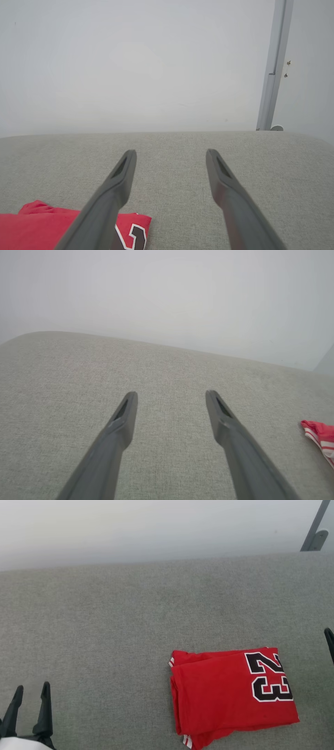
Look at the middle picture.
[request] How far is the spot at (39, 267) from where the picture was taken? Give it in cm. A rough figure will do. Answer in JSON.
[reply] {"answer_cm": 49}
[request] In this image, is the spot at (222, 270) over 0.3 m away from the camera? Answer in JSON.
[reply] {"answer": true}
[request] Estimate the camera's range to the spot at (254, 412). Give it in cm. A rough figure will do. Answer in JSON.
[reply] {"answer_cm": 27}
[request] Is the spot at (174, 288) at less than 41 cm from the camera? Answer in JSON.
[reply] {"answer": false}
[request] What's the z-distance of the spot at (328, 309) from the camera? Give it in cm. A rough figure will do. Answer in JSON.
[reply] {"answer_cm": 57}
